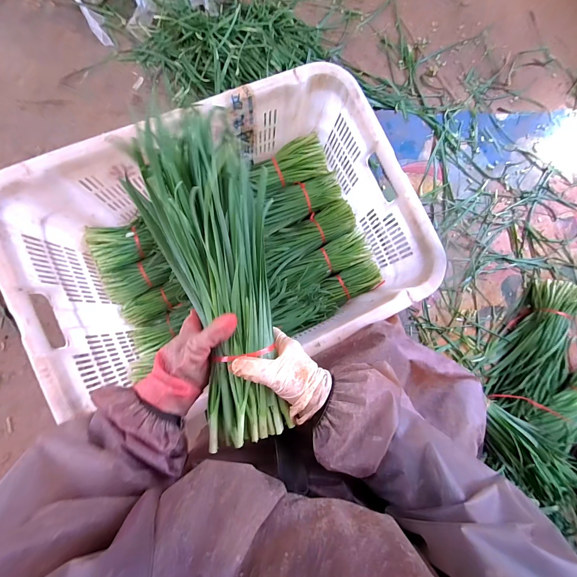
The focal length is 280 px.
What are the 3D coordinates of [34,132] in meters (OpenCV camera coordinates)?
(-0.758, -0.465, 0.845)

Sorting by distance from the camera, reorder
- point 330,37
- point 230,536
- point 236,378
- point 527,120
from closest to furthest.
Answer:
point 230,536 < point 236,378 < point 330,37 < point 527,120

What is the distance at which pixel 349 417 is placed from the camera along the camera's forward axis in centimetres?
27.9

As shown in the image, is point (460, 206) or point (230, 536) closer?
point (230, 536)

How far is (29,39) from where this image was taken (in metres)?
0.87

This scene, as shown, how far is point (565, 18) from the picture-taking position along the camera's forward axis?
1264 millimetres

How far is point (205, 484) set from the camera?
0.737ft

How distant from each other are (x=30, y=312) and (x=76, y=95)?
2.639ft

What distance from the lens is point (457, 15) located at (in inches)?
44.74

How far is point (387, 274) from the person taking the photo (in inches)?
26.41

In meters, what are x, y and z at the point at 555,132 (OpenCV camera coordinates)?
(1.079, -0.631, 1.143)

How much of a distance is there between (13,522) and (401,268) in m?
0.65

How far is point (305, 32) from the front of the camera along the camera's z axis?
3.133 feet

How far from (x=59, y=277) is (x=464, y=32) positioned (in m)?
1.60

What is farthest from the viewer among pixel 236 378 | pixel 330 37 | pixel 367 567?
pixel 330 37

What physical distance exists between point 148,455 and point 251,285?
20.0cm

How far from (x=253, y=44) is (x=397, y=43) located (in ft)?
1.83

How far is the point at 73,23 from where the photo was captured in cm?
90.6

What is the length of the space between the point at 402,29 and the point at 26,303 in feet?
4.73

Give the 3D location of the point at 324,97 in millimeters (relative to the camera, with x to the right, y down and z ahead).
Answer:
(74, -392, 580)

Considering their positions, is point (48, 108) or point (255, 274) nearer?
point (255, 274)

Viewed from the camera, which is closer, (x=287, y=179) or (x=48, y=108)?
(x=287, y=179)

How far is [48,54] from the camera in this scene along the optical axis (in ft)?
2.84
